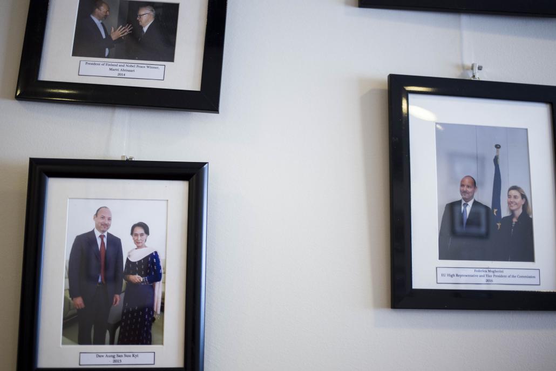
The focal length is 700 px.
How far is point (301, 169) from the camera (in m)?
1.025
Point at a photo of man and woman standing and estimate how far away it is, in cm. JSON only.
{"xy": [114, 272], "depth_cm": 95.3}
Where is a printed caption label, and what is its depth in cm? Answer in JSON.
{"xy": [487, 276], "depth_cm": 101.5}
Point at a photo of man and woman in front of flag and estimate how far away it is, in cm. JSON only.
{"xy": [484, 194], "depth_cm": 103.1}
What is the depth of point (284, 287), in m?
0.996
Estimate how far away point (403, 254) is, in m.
1.000
